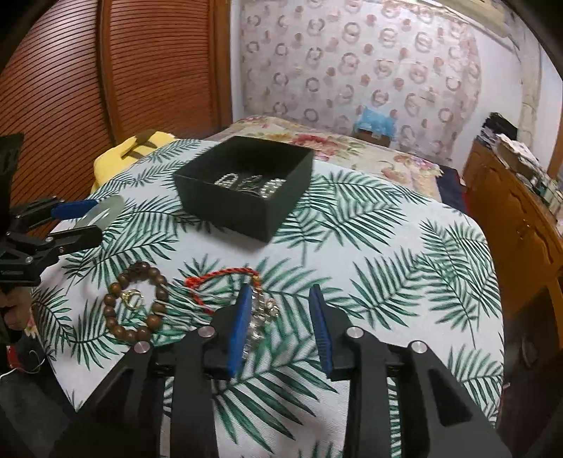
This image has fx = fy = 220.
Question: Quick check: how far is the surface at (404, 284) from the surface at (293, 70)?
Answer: 2171 mm

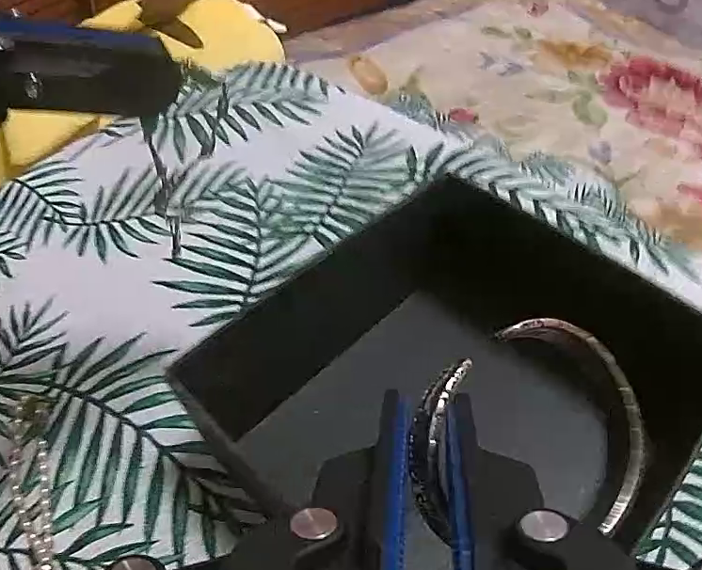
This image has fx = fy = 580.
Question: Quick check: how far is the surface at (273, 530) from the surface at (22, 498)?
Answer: 173 mm

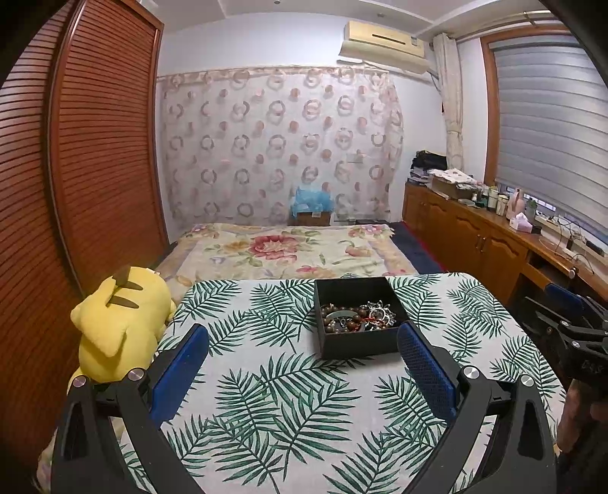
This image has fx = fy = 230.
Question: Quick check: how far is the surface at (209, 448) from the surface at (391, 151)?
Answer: 2432 mm

